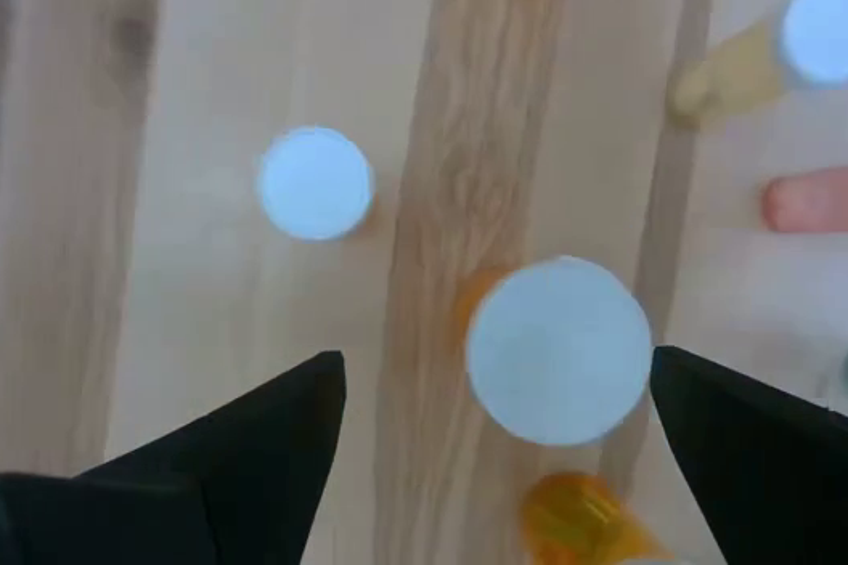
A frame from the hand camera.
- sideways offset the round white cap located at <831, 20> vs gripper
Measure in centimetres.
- right 8.7 cm
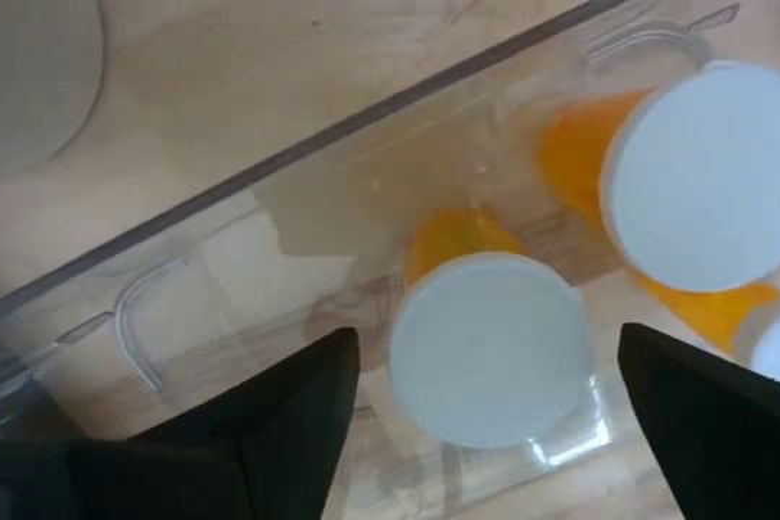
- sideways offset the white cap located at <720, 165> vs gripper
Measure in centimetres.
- right 4.3 cm
